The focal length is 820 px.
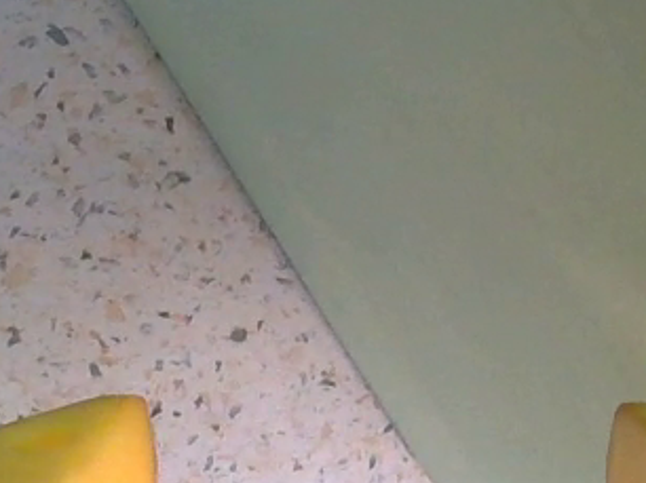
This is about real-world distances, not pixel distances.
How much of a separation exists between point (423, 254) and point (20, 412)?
8.7 cm

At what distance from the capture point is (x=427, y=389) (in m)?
0.168

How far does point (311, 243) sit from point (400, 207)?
0.148 feet

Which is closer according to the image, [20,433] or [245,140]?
[20,433]

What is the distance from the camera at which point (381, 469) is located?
199 millimetres

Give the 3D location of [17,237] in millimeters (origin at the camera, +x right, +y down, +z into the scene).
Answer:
(-60, -1, 166)

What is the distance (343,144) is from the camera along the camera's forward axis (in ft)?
0.431

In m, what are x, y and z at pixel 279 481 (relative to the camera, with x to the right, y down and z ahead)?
(-0.009, 0.052, 0.188)

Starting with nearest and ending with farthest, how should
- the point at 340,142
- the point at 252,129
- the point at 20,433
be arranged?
the point at 20,433
the point at 340,142
the point at 252,129

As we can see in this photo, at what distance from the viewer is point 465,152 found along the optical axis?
0.340 feet

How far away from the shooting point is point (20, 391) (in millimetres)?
166

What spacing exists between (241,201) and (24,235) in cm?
4.6

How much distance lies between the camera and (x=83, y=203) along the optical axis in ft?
0.562

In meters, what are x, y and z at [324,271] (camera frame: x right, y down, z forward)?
(0.000, 0.006, 0.175)

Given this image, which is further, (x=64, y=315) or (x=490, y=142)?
(x=64, y=315)

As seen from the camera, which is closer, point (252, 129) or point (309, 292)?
point (252, 129)

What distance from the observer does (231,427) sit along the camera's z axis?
18.4 cm

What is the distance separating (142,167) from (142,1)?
0.115 feet

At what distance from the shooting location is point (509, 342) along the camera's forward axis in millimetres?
126

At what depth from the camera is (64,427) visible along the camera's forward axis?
0.280 ft

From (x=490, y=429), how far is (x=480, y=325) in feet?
0.104

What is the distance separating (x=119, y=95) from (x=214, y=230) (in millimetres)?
35

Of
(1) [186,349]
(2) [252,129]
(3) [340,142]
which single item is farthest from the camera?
(1) [186,349]
